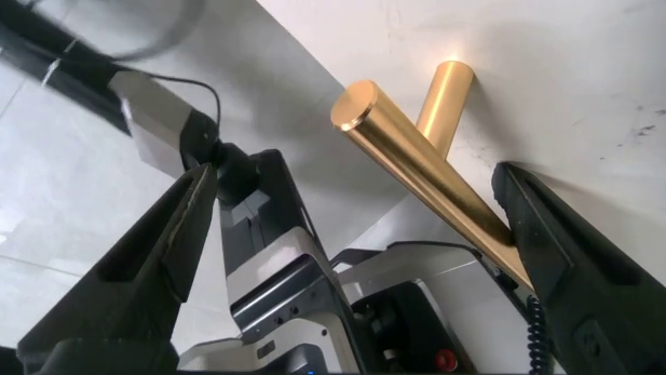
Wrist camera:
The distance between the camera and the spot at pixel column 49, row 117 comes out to 23.5 in.
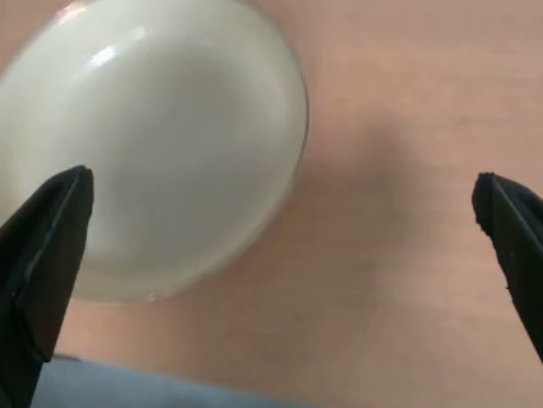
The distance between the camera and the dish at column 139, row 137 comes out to 8.0 in.
